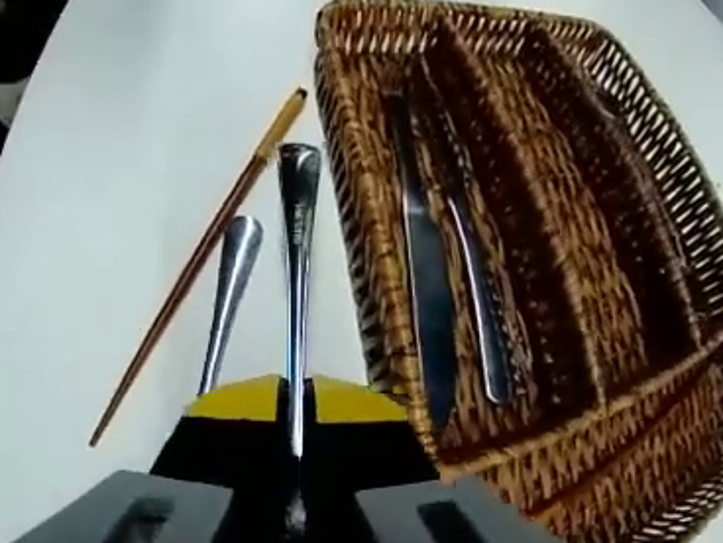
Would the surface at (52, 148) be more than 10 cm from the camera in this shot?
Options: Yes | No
Yes
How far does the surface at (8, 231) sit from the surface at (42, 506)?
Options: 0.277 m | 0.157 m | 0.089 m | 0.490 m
0.157 m
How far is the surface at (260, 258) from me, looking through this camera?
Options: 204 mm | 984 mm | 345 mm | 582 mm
204 mm
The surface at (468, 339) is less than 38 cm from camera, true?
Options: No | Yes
Yes
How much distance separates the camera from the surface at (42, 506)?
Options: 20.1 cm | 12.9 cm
12.9 cm
